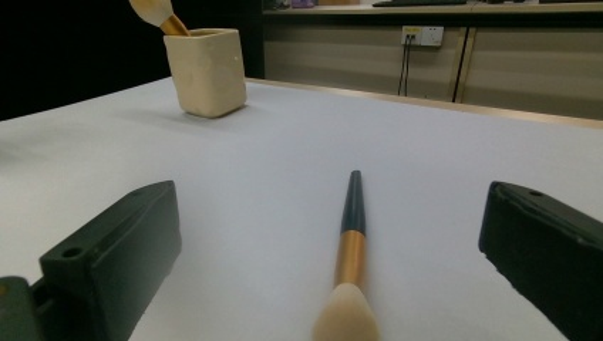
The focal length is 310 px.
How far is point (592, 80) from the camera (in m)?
1.145
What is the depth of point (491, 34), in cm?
122.6
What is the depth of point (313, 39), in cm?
155.1
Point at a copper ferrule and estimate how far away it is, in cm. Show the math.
Location: (350, 253)
Edges: (337, 257), (364, 260)
Apparent size = √((364 − 337)² + (260 − 257)²) = 27 px
True size ≈ 1.5 cm
Distance = focal length × true size / apparent size = 310 × 1.5 / 27 = 17.2 cm
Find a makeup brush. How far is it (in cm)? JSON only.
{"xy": [346, 323], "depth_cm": 13.2}
